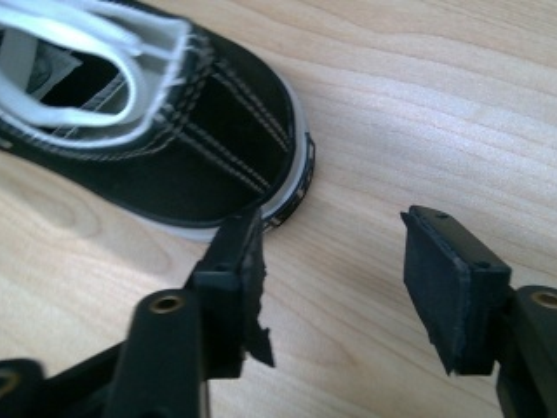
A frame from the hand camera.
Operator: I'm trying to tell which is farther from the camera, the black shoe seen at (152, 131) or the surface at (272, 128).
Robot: the surface at (272, 128)
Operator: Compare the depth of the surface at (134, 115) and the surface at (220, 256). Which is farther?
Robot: the surface at (134, 115)
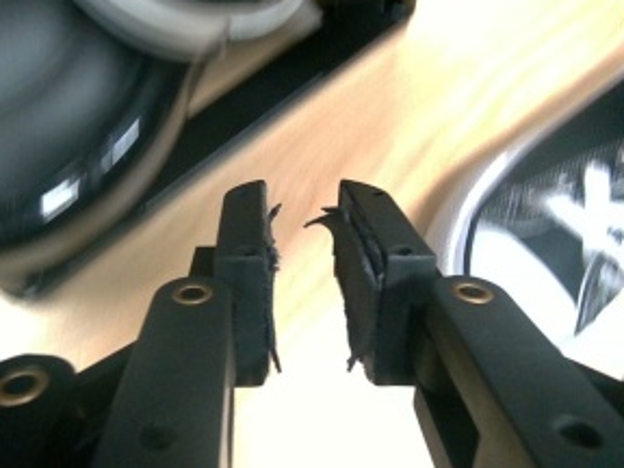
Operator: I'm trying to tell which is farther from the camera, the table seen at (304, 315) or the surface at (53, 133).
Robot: the table seen at (304, 315)
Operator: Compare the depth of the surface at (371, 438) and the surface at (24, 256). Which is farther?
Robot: the surface at (371, 438)
